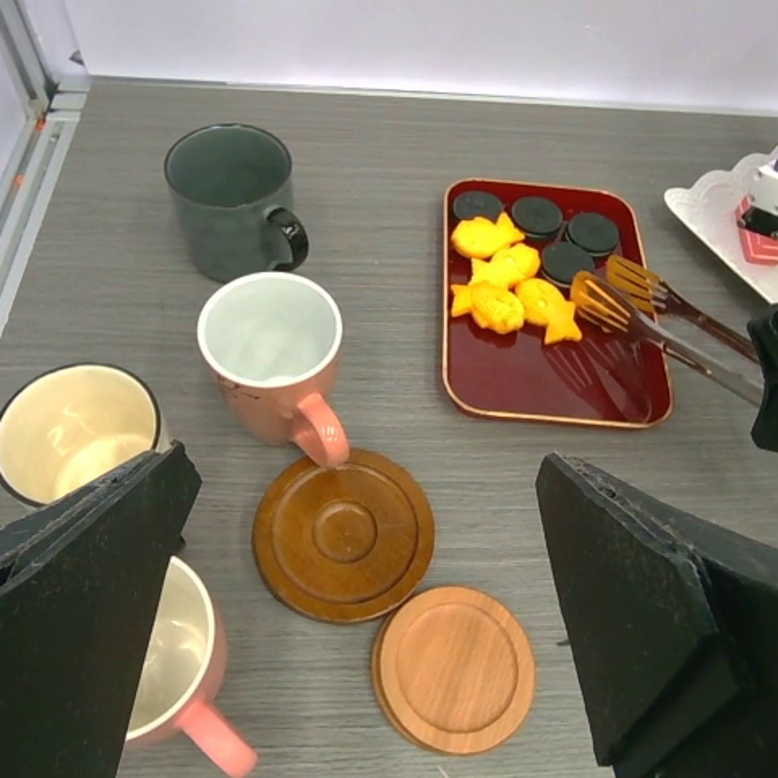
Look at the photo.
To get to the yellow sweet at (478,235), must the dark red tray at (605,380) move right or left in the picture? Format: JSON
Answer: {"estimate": "left"}
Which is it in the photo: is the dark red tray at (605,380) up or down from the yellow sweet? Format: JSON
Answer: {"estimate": "down"}
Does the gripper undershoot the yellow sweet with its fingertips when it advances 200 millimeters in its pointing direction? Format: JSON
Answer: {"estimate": true}
